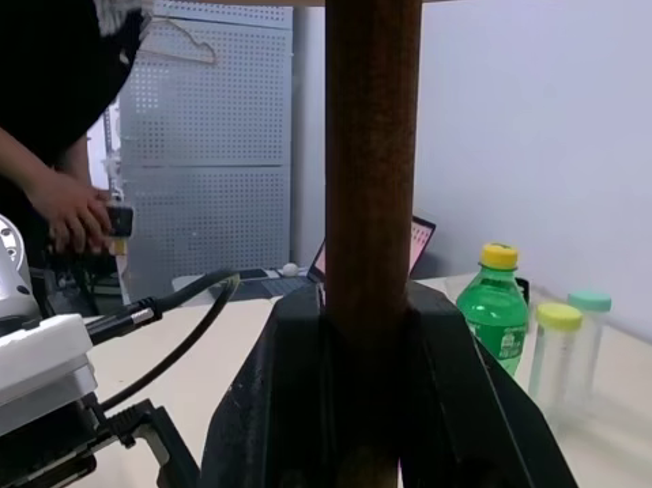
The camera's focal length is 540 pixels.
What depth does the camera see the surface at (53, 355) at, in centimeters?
About 17.3 centimeters
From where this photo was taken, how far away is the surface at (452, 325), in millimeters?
About 76 millimeters
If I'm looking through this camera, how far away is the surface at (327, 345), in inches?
About 3.0 inches
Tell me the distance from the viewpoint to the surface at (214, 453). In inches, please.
About 2.4 inches
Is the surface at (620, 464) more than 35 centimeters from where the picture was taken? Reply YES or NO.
YES
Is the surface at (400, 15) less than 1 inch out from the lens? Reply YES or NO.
NO
